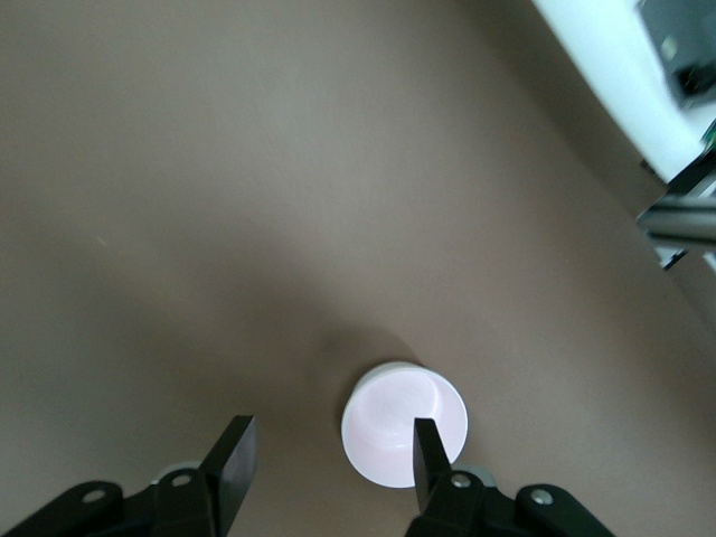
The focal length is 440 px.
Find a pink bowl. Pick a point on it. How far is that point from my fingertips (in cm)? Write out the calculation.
Where the fingertips would meet: pixel (334, 437), depth ≈ 16.4 cm
Pink bowl: pixel (403, 423), depth ≈ 44.0 cm
Forward = object depth − fingertip depth = 44.0 − 16.4 = 27.6 cm
Right of the fingertips ≈ 5.3 cm
Down from the fingertips ≈ 9.0 cm
Distance = √(forward² + right² + down²) = √(27.6² + 5.3² + 9.0²) = 29.5 cm
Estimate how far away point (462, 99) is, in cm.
39.6
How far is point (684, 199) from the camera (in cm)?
41.0
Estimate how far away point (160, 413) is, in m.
0.419
